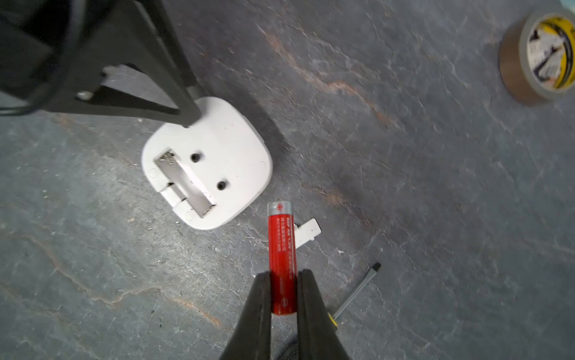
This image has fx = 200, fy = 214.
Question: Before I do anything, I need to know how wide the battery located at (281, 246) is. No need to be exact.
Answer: Around 12 mm across.

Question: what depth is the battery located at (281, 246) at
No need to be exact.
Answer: About 91 mm from the camera.

